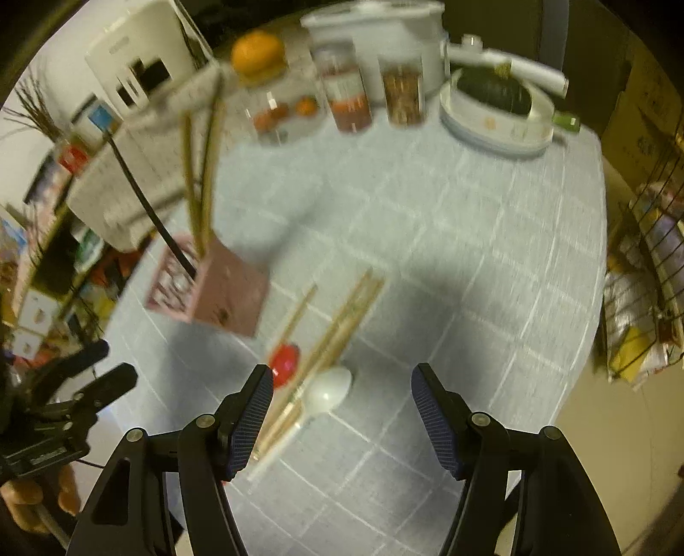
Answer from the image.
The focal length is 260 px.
Query: Compare the depth of the point at 343,415 and the point at 360,235. Which is farther?
Result: The farther one is the point at 360,235.
Query: Tell me if the point at 305,161 is beyond 10 centimeters from the camera.
Result: Yes.
Query: How far off is the point at 134,168 from whoever took this picture?
Result: It's about 45.1 centimeters away.
Query: Please compare the point at 293,159 and the point at 178,380 and say which is nearer to the camera.
Result: The point at 178,380.
